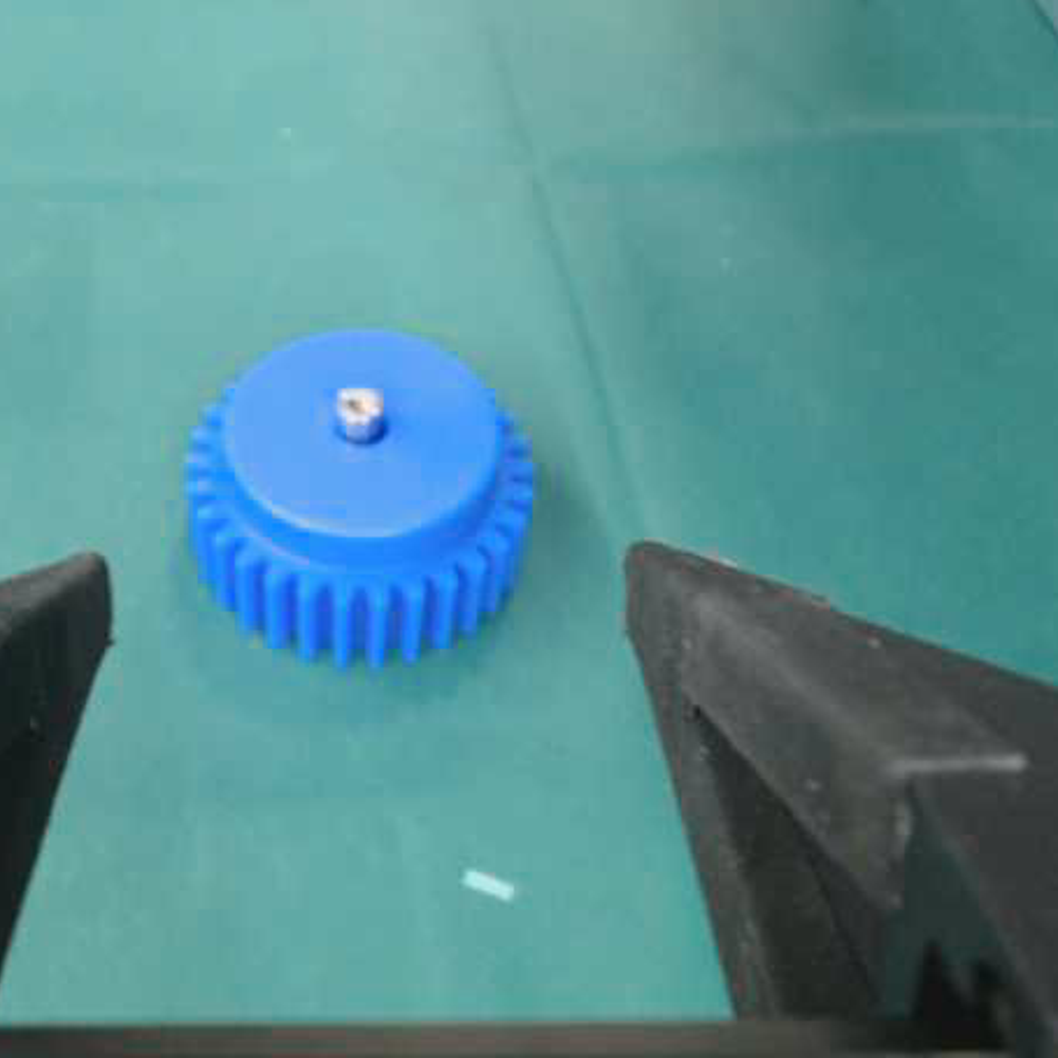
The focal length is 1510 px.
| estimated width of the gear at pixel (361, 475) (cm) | 8.9 |
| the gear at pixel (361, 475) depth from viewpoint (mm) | 379 |
